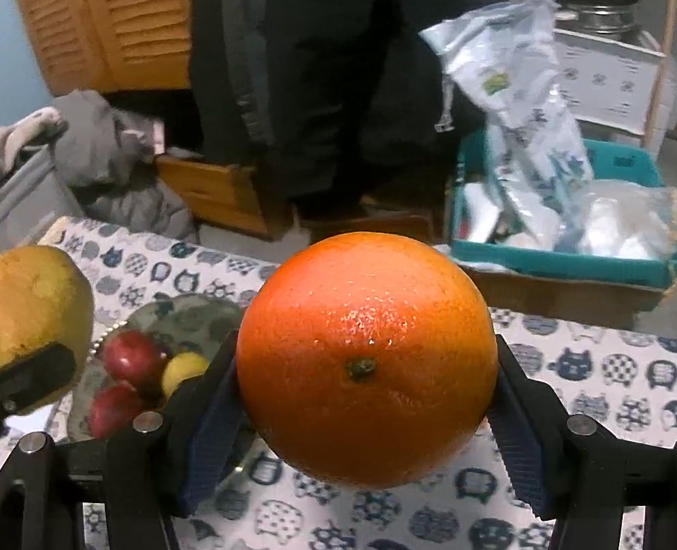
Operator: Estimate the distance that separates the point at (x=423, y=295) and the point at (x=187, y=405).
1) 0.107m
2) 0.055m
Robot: 2
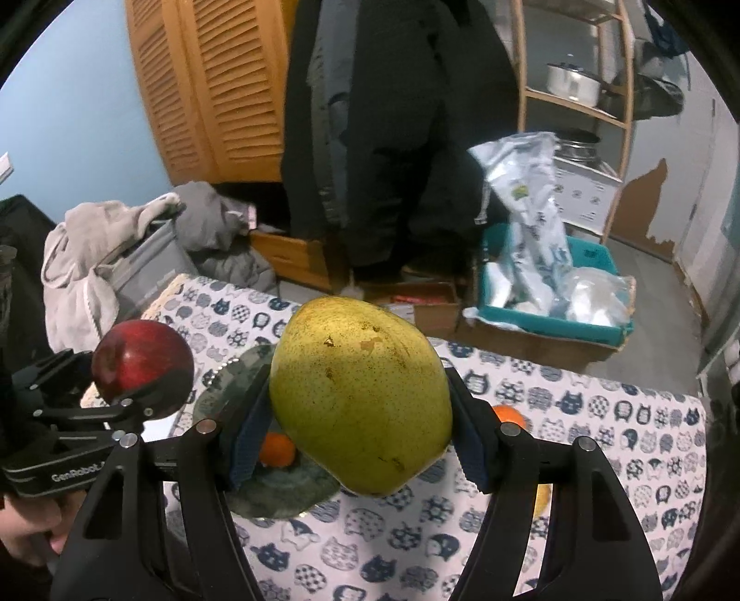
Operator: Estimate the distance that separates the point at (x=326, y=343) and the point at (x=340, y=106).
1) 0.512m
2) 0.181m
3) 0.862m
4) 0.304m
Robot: 1
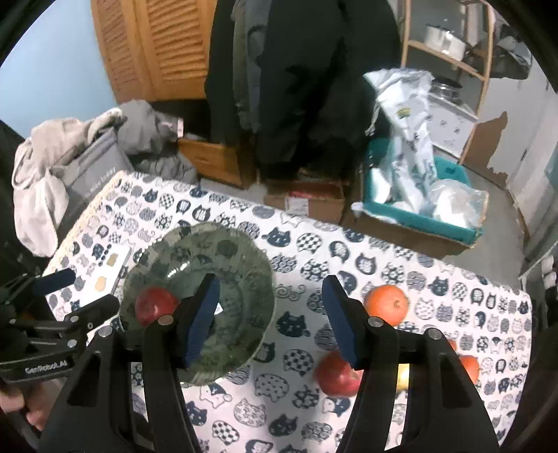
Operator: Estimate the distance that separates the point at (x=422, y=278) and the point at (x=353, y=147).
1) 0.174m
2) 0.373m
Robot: 2
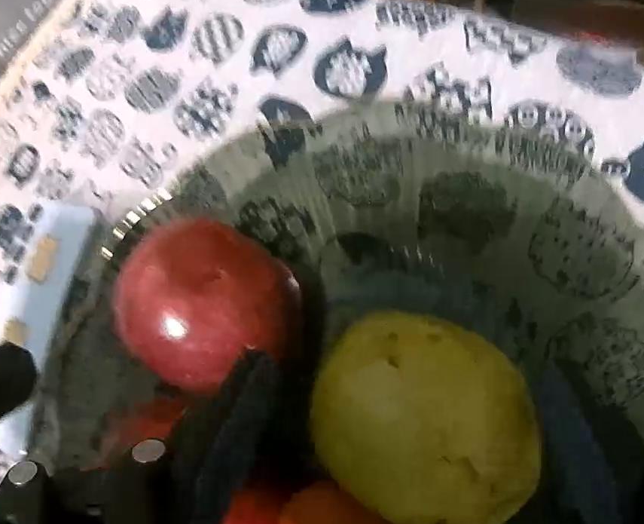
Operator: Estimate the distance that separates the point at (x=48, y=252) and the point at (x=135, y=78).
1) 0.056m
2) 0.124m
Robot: 2
